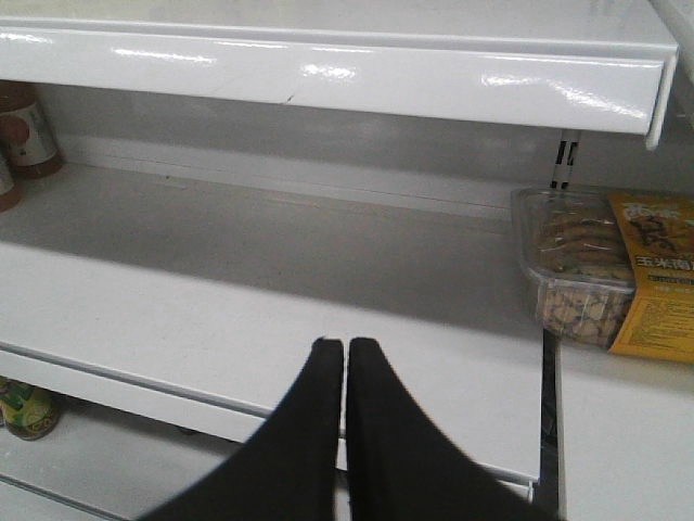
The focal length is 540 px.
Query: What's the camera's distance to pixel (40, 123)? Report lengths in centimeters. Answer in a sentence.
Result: Seen from the camera, pixel (40, 123) lies at a depth of 78.3 cm.
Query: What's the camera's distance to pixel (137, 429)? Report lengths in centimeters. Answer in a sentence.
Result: Seen from the camera, pixel (137, 429) lies at a depth of 80.2 cm.
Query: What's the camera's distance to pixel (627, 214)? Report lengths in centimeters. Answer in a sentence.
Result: Seen from the camera, pixel (627, 214) lies at a depth of 49.8 cm.
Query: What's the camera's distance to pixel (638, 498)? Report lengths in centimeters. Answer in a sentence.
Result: Seen from the camera, pixel (638, 498) lies at a depth of 37.2 cm.
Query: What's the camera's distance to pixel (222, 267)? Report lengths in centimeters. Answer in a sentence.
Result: Seen from the camera, pixel (222, 267) lies at a depth of 60.9 cm.
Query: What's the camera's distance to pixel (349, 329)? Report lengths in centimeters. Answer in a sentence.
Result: Seen from the camera, pixel (349, 329) lies at a depth of 51.9 cm.
